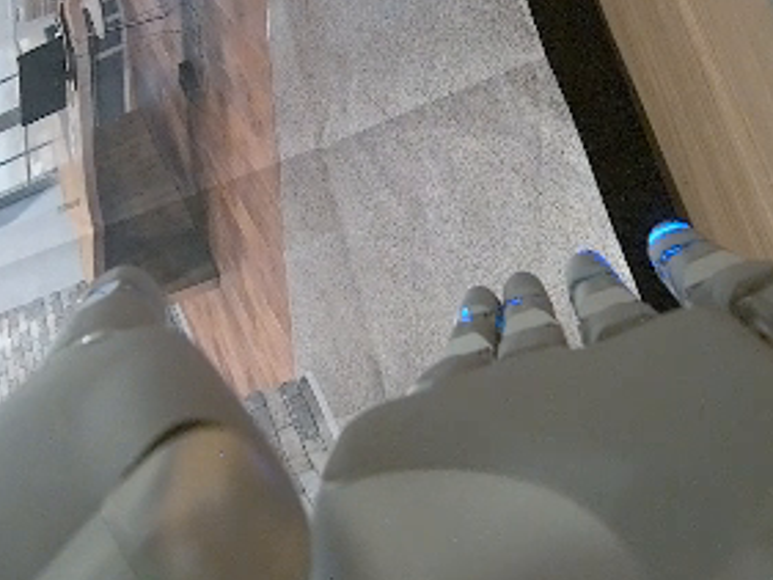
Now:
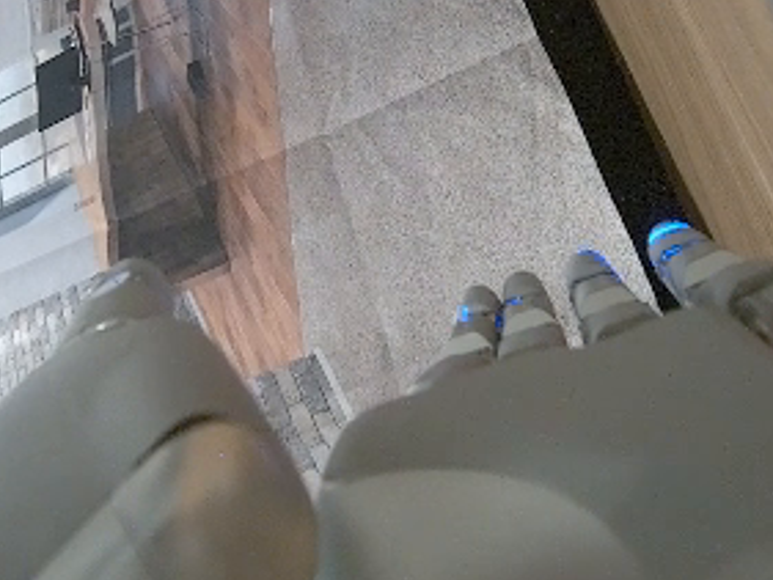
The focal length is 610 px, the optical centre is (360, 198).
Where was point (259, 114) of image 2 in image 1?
[253, 122]
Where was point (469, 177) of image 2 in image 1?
[470, 203]
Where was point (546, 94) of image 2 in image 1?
[552, 120]
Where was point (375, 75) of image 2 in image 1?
[375, 88]
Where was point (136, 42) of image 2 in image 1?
[125, 36]
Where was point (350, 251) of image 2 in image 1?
[345, 273]
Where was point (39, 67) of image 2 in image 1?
[22, 57]
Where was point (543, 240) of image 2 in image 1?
[544, 274]
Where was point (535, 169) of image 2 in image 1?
[538, 198]
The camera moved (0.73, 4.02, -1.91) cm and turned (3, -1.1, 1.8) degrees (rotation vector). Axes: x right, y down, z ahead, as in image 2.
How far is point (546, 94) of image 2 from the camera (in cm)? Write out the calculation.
In image 1: (552, 120)
Lens distortion: small, but non-square pixels can throw off triangulation
Estimated depth: about 48.3 cm
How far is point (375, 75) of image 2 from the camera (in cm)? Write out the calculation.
In image 1: (375, 88)
Lens distortion: small, but non-square pixels can throw off triangulation
Estimated depth: about 53.4 cm
